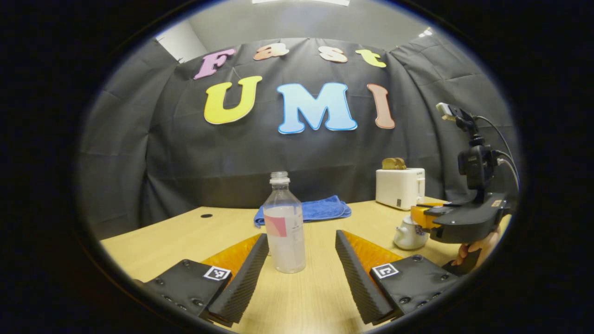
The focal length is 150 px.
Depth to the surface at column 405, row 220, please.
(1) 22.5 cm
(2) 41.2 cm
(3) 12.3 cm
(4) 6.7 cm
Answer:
(1)
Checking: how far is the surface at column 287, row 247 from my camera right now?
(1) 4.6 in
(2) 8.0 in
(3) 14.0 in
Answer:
(2)
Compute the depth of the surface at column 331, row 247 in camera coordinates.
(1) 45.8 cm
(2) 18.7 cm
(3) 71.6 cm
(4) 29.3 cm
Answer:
(4)
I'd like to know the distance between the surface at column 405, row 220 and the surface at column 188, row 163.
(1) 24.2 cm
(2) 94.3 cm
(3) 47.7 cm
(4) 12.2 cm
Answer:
(2)
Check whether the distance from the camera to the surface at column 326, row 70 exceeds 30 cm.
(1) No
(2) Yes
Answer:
(2)
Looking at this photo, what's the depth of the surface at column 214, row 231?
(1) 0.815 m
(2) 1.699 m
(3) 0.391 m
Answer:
(3)
